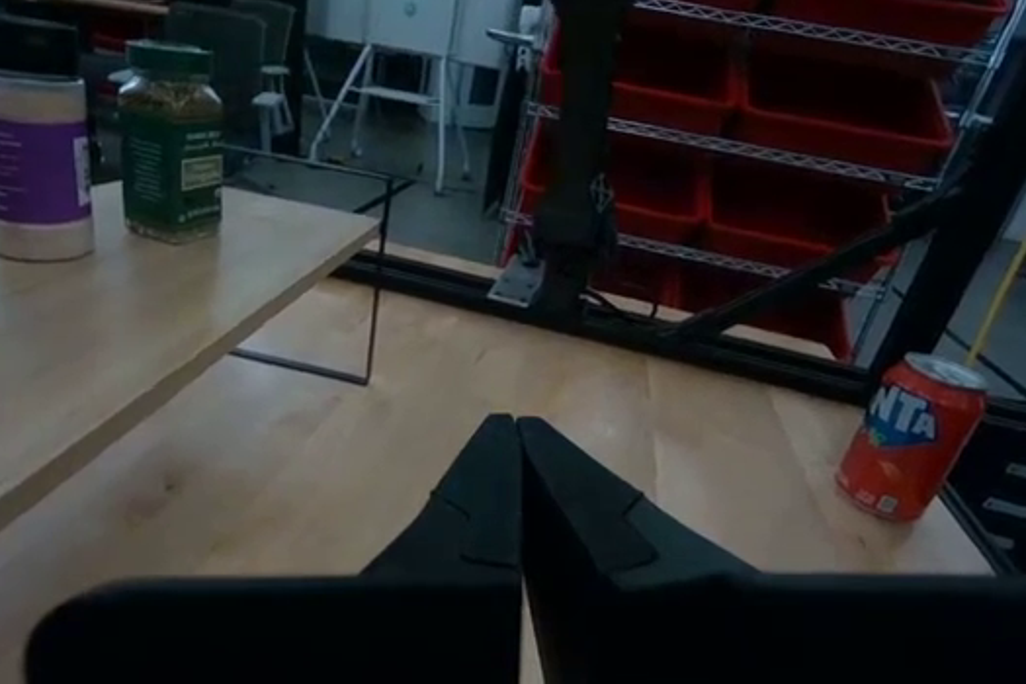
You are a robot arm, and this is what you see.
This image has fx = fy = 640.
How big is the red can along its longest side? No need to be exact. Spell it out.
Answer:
Fourteen centimetres
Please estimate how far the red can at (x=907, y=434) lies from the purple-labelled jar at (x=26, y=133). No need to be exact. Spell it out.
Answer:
Sixty centimetres
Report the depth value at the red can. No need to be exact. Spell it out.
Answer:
Forty-eight centimetres
